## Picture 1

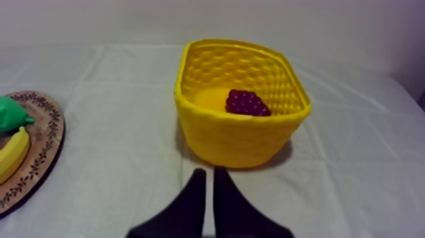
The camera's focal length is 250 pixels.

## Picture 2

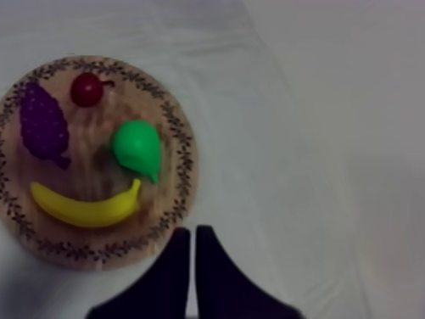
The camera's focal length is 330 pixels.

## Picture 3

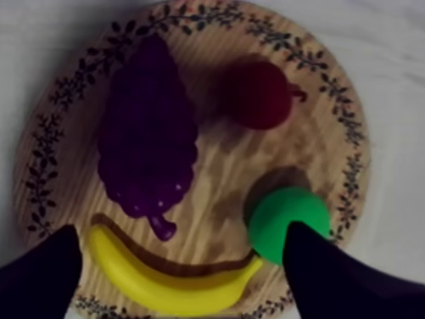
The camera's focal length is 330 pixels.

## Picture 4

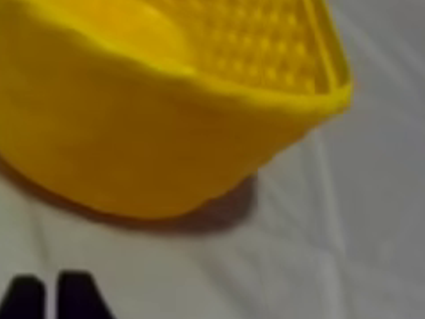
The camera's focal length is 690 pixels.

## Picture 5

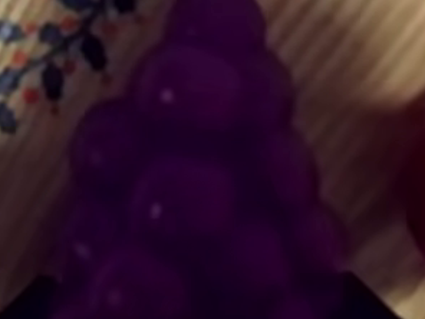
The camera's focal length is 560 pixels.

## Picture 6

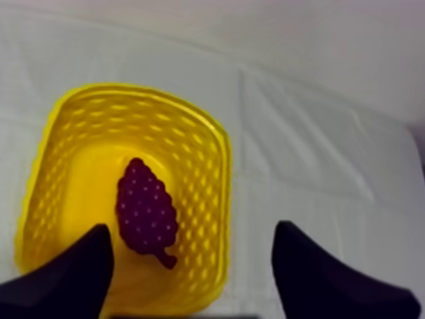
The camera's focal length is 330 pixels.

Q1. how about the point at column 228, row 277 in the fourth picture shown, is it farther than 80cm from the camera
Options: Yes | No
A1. No

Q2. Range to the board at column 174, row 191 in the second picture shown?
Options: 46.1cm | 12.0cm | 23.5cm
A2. 46.1cm

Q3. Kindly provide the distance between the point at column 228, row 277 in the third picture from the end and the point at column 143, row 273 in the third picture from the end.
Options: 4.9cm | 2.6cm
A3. 4.9cm

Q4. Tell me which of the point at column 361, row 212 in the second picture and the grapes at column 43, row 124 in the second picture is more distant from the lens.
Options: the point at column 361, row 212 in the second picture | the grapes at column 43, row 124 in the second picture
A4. the point at column 361, row 212 in the second picture

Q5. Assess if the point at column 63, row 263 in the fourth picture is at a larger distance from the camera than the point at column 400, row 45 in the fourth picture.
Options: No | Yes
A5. No

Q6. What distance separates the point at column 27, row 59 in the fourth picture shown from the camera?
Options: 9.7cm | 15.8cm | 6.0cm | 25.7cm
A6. 25.7cm

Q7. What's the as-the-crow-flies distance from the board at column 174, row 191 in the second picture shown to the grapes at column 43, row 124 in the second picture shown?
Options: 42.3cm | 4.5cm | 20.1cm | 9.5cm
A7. 20.1cm

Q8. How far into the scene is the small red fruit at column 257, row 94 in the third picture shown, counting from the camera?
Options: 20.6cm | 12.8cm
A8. 20.6cm

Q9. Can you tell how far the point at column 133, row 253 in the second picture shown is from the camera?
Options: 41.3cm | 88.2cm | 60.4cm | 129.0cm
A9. 41.3cm

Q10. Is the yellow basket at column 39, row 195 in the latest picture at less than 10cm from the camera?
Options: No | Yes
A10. No

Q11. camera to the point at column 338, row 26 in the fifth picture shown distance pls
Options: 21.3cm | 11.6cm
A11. 11.6cm

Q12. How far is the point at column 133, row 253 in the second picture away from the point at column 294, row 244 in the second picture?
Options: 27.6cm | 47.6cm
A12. 27.6cm

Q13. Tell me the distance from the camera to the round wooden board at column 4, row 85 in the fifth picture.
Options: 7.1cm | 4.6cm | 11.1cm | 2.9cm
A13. 11.1cm

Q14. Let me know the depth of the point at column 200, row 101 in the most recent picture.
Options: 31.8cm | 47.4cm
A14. 47.4cm

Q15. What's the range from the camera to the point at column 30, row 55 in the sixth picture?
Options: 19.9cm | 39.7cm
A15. 39.7cm

